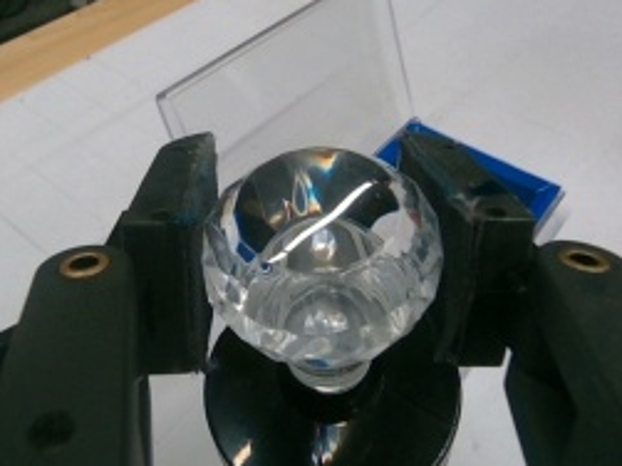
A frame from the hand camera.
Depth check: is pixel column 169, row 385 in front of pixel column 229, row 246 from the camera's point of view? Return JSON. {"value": false}
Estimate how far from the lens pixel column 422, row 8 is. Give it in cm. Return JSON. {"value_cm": 41.4}
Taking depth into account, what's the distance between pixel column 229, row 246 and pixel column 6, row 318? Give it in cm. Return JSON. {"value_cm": 18.5}
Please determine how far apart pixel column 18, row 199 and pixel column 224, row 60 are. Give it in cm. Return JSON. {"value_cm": 14.8}
